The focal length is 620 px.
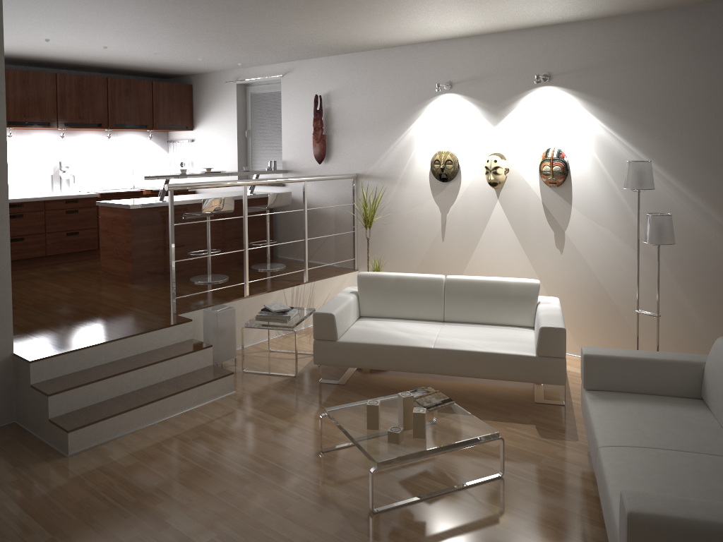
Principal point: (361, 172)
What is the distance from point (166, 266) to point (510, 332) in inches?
142

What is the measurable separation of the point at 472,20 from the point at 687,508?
3785 millimetres

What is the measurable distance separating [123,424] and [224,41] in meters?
3.48

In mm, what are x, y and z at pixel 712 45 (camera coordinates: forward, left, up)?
(4482, -2542, 918)

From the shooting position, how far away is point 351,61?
264 inches

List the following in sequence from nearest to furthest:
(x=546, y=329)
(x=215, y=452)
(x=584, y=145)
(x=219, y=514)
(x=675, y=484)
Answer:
(x=675, y=484), (x=219, y=514), (x=215, y=452), (x=546, y=329), (x=584, y=145)

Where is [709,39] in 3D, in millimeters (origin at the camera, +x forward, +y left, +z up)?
(4492, -2532, 966)

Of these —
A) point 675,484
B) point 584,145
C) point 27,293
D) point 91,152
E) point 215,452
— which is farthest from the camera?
point 91,152

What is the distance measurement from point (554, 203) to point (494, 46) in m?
1.51

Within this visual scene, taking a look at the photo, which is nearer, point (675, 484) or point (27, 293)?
point (675, 484)

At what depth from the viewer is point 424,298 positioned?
4.93 meters

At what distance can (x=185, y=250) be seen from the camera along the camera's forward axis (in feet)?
21.4

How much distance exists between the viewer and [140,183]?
8656 mm

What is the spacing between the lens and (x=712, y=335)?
4548 millimetres

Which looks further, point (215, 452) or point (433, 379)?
point (433, 379)

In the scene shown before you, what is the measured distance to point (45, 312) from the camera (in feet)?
16.6

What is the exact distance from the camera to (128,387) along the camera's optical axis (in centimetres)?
414

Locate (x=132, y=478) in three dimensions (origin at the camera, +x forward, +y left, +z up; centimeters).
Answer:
(334, 124, -166)

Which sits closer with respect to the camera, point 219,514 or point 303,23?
point 219,514

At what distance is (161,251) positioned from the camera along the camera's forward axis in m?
6.32

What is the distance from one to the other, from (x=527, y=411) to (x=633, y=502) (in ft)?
7.00

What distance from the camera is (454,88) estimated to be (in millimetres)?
5881

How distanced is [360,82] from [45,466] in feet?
14.6
